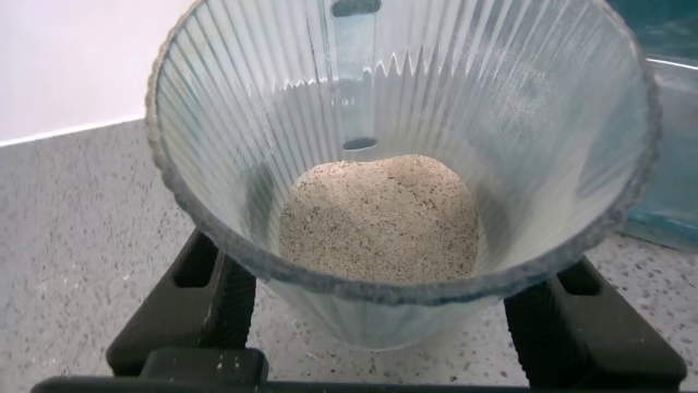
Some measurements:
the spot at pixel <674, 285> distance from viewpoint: 20.1 centimetres
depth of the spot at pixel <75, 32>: 31.5 centimetres
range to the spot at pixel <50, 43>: 32.4 centimetres
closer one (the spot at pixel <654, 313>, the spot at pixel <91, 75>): The spot at pixel <654, 313>
